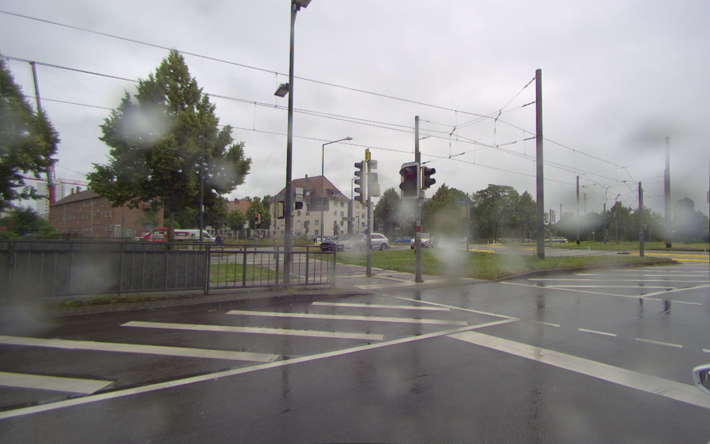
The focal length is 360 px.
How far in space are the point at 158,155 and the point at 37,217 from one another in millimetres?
77732

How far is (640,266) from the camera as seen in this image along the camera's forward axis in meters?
13.3

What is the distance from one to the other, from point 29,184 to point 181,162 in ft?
31.1

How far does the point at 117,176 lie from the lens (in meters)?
26.0

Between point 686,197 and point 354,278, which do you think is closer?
point 354,278

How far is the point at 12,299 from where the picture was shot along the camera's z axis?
5.66 m

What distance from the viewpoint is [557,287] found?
878 centimetres

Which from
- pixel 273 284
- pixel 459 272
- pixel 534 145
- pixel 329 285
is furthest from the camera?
pixel 534 145

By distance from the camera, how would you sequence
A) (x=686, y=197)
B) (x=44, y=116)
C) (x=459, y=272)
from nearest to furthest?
(x=459, y=272) → (x=44, y=116) → (x=686, y=197)

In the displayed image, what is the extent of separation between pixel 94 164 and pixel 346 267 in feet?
74.4

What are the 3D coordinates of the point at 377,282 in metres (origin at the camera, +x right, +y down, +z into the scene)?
(0.51, 1.48, 9.68)

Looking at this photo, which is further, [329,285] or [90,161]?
[90,161]

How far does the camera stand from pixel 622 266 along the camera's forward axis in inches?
524

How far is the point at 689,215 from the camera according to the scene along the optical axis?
233 ft

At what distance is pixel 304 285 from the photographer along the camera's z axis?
8.24m

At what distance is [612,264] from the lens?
13761 mm

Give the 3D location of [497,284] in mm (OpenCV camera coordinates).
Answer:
(3643, 1496, 9467)

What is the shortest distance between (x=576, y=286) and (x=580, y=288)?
8 centimetres

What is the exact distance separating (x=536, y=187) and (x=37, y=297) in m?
17.4

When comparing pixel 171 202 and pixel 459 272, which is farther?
pixel 171 202

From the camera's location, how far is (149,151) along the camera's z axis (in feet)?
83.3

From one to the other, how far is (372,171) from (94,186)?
22398mm

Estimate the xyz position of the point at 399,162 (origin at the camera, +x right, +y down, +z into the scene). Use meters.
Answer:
(1.17, -1.65, 10.10)
